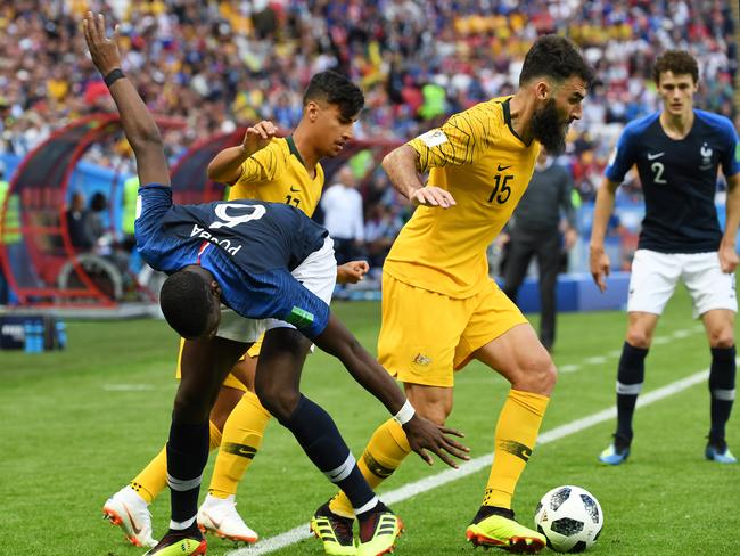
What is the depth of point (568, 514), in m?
11.602
